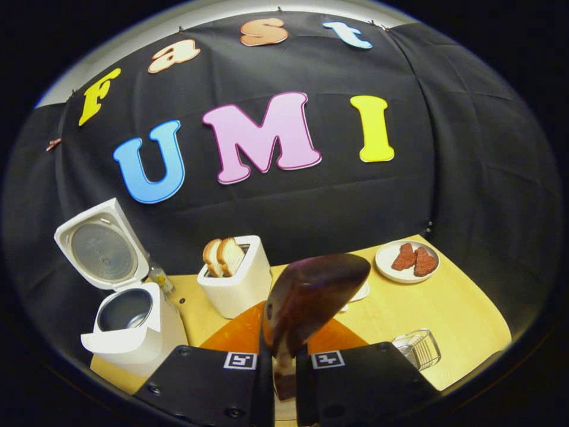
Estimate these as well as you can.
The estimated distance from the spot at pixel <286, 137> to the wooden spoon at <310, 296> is 61.3 cm.
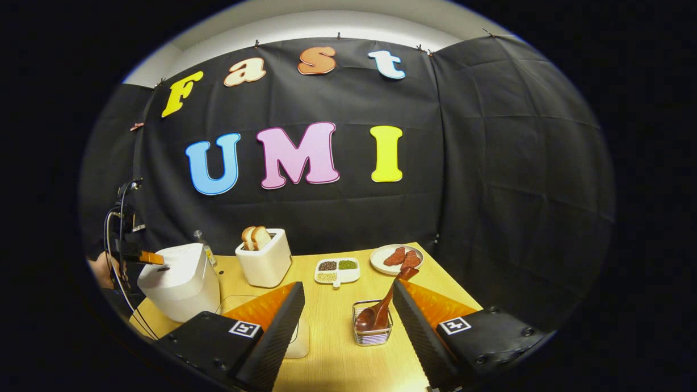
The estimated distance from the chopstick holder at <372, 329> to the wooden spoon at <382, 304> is 6.5 cm.
